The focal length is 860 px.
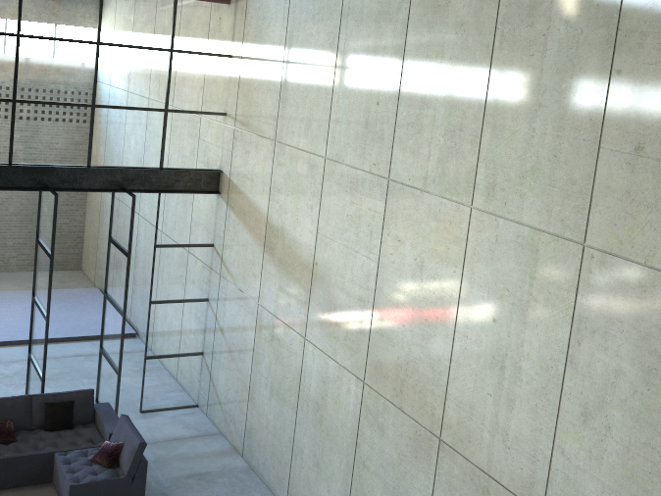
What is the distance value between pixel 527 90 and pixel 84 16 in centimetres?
689

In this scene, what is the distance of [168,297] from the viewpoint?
1331cm

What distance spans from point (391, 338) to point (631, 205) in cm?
343

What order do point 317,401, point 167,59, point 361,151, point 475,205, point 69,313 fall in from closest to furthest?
point 475,205
point 361,151
point 317,401
point 167,59
point 69,313

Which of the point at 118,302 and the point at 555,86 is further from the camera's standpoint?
the point at 118,302

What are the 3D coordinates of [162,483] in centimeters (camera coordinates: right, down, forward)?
(-222, 308, 1162)

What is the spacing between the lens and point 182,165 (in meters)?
12.9

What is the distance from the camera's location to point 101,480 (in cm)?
1066

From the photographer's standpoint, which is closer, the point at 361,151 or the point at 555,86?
the point at 555,86

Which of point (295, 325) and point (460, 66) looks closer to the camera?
point (460, 66)

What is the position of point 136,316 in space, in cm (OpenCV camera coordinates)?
(-377, 131, 1685)

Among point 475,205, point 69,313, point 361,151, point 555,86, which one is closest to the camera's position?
point 555,86

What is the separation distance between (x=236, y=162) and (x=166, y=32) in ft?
7.05

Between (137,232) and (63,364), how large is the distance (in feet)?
9.90

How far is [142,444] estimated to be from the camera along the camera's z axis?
10.8 m

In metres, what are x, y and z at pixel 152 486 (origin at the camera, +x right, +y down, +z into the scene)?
(-2.32, 3.09, 11.52)

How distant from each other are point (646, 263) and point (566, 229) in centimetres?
81

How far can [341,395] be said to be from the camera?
33.2 ft

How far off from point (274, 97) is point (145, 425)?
211 inches

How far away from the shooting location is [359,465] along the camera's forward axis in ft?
32.2

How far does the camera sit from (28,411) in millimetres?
11657

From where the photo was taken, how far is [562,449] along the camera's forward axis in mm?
7144

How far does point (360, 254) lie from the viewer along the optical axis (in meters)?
9.72
